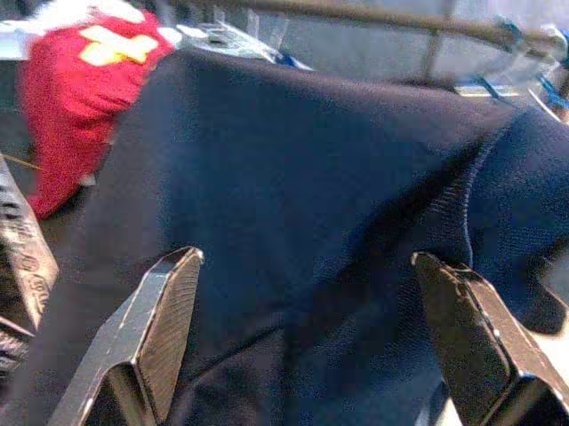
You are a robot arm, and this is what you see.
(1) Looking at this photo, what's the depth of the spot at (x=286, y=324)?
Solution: 5.5 inches
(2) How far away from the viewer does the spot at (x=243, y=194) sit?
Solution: 4.9 inches
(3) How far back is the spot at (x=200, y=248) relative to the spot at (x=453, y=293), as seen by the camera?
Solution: 1.5 inches
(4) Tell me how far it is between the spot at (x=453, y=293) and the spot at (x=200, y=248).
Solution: 3.2 inches
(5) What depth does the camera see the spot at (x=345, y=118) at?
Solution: 4.3 inches
